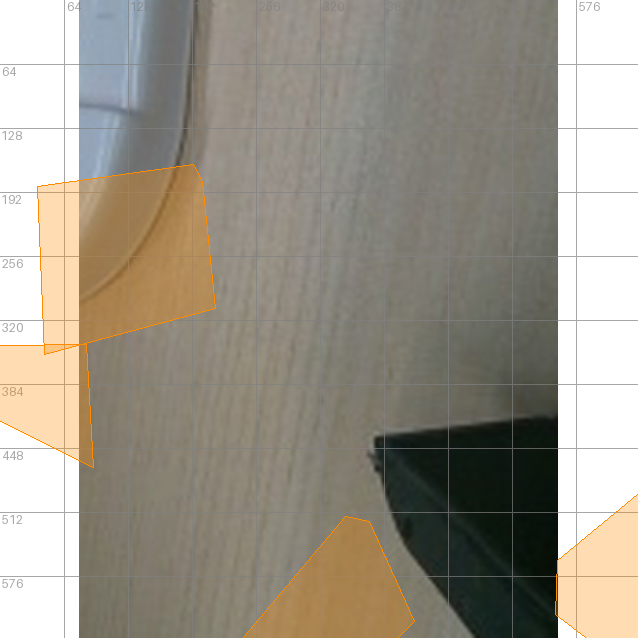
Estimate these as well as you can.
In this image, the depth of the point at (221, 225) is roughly 0.122 m.
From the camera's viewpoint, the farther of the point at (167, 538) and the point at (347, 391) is the point at (167, 538).
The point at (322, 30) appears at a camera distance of 0.106 m.
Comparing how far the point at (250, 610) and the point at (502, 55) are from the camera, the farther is the point at (250, 610).
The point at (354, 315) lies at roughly 0.113 m from the camera.
